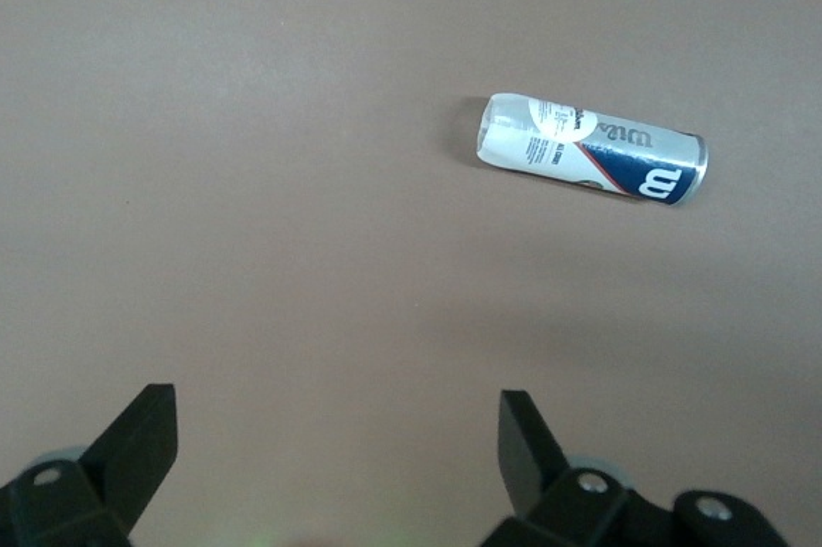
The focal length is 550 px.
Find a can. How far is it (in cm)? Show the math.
Position in the image: (571, 143)
Endpoints: (480, 123), (703, 174)
Size in the image = sqrt((703 - 480)^2 + (174 - 123)^2) = 229 px
Physical size: about 22.0 cm
Distance from the camera = focal length * physical size / size in the image = 550 * 22.0 / 229 = 52.8 cm
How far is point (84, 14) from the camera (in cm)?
60.8
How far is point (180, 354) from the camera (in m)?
0.652
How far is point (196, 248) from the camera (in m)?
0.636
